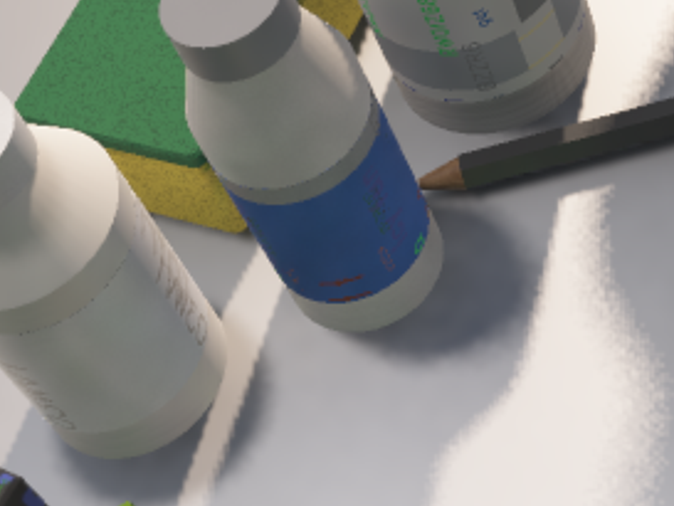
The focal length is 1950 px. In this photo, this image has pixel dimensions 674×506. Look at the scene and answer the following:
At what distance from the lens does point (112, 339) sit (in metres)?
0.478

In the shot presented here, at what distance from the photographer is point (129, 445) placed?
0.513 m

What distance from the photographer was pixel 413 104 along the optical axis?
21.56 inches

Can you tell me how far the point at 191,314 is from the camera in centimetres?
50.4

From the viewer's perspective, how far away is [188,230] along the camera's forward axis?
0.554 meters
